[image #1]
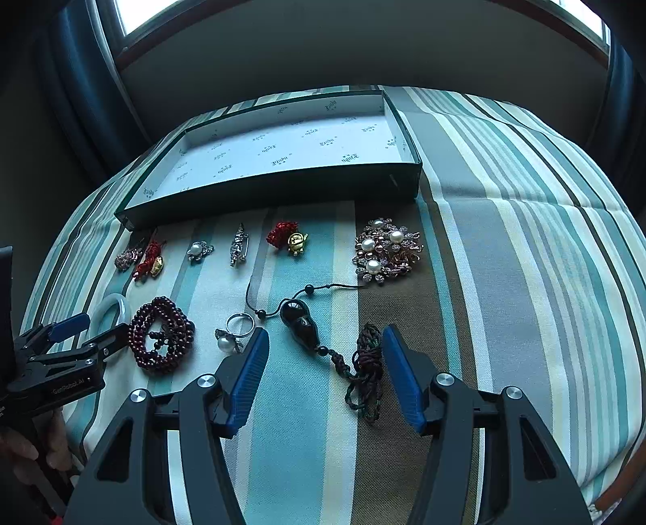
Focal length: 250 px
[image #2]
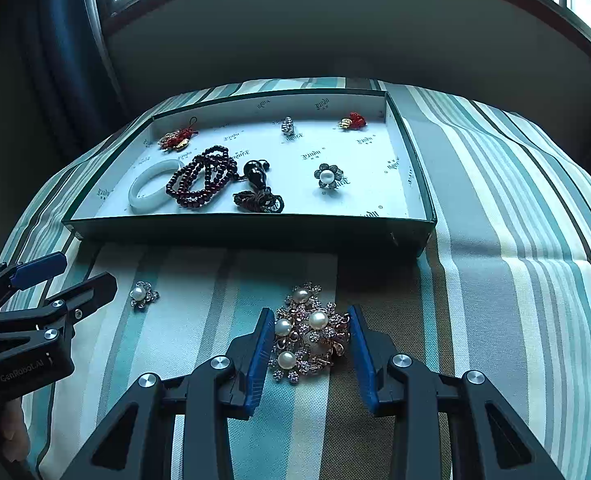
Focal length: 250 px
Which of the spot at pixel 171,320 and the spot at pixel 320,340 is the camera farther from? the spot at pixel 171,320
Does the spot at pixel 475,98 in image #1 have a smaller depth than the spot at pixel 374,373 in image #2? no
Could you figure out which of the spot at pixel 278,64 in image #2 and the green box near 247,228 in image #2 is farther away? the spot at pixel 278,64 in image #2
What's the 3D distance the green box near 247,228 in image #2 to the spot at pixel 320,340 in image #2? 75 millimeters
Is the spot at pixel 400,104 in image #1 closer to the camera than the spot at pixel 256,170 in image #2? no
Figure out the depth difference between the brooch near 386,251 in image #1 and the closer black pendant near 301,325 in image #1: 28 millimeters
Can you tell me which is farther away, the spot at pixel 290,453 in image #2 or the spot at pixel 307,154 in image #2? the spot at pixel 307,154 in image #2
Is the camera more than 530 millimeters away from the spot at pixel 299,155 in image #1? no
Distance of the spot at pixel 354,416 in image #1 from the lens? 113 millimeters
